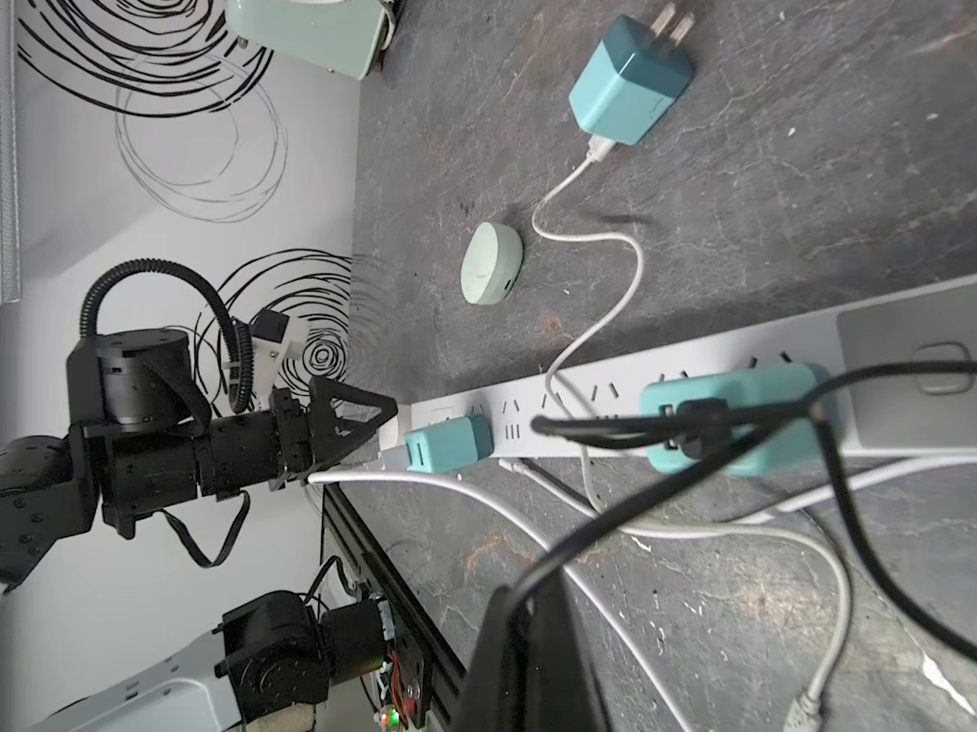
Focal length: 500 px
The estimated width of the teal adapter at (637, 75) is 4.4 cm.
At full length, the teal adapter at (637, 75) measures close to 7.4 cm.
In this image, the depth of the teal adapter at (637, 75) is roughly 22.8 cm.
